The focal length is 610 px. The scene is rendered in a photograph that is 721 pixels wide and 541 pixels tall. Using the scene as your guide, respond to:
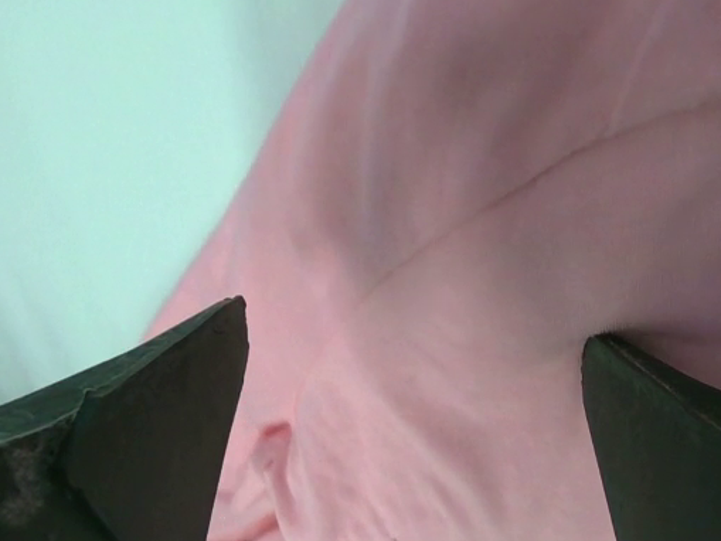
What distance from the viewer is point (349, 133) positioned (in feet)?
0.500

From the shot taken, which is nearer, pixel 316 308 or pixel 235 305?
pixel 235 305

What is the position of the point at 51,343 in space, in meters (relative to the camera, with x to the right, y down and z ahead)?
(-0.160, 0.038, 0.335)

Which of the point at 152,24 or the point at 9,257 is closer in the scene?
the point at 152,24

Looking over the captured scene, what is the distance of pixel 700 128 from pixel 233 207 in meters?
0.139

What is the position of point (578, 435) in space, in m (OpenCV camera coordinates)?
(0.057, 0.043, 0.155)

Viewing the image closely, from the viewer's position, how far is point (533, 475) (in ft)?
0.549

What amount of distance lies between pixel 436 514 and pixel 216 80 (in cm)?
15.0

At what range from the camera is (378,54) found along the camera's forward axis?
13.9cm

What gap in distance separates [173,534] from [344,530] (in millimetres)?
127

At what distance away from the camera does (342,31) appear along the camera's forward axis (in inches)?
5.83

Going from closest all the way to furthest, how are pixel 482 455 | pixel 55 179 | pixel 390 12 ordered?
pixel 390 12 < pixel 482 455 < pixel 55 179

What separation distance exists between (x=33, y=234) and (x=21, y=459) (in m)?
0.253

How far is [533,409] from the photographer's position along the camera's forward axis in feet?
0.517

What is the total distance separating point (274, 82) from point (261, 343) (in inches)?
3.33

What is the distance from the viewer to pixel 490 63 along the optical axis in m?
0.124

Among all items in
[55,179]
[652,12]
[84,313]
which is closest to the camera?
[652,12]

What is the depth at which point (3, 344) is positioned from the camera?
375 mm

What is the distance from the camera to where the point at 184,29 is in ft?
0.607

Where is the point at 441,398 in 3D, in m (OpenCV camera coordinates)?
(0.023, 0.036, 0.169)

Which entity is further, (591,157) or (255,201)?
(255,201)

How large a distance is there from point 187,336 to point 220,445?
28mm

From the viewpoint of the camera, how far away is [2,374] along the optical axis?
1.309 ft
